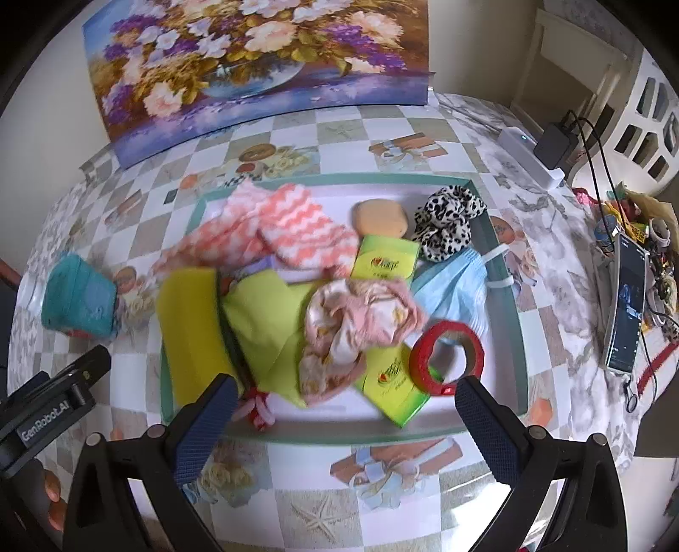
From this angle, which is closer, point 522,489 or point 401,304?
point 522,489

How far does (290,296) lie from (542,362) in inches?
9.31

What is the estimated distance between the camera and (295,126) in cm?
31.8

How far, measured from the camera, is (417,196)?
0.254 m

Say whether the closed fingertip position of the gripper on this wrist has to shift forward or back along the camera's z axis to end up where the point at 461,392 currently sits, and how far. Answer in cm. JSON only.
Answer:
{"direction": "back", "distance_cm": 3.1}

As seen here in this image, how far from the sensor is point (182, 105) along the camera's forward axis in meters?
0.280

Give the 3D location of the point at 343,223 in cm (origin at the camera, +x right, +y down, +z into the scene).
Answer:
(-0.1, -7.3, 24.6)

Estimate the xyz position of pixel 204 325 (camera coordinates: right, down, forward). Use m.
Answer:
(-0.088, 0.016, 0.148)

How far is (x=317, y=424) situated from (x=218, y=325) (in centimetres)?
10.4

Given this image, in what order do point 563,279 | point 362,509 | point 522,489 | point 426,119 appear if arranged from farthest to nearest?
point 426,119 > point 563,279 > point 362,509 > point 522,489

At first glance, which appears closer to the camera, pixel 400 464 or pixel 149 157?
pixel 400 464

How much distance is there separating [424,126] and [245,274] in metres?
0.324

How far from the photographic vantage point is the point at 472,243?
234mm

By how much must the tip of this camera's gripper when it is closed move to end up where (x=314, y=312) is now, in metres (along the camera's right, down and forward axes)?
(-0.021, -0.028, 0.049)

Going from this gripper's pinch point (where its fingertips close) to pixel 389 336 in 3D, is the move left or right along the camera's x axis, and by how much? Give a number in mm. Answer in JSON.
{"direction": "right", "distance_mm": 26}

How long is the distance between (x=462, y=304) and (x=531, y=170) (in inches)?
10.95

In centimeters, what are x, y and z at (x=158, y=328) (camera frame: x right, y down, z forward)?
(-19.3, 3.0, 21.9)

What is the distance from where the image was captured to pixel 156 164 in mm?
323

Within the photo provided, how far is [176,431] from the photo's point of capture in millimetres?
64

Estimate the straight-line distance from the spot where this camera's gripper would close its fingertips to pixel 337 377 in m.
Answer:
0.033

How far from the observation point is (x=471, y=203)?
0.198m

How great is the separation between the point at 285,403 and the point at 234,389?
0.330ft

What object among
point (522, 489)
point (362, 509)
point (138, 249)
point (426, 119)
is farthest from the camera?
point (426, 119)

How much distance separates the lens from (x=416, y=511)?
0.154 metres

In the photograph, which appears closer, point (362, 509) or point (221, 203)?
point (362, 509)

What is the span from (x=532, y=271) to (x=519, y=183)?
0.143 meters

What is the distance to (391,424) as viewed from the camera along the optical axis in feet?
0.596
